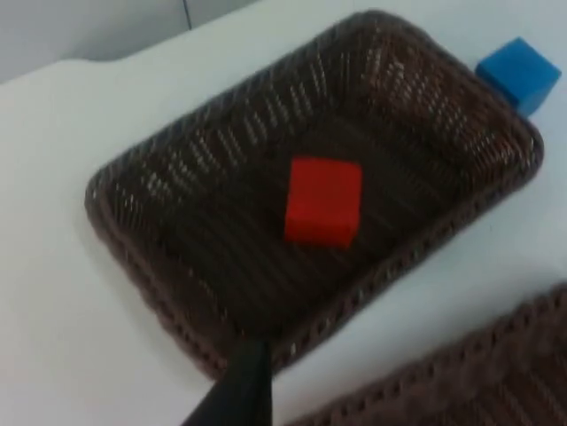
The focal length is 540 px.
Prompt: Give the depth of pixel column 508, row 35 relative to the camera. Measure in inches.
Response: That's 20.7in.

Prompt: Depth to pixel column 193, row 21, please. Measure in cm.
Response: 55.9cm or so.

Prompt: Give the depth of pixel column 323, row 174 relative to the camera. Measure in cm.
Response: 37.7cm from the camera.

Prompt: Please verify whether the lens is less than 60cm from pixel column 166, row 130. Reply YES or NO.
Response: YES.

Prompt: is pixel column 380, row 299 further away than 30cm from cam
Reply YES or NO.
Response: YES.

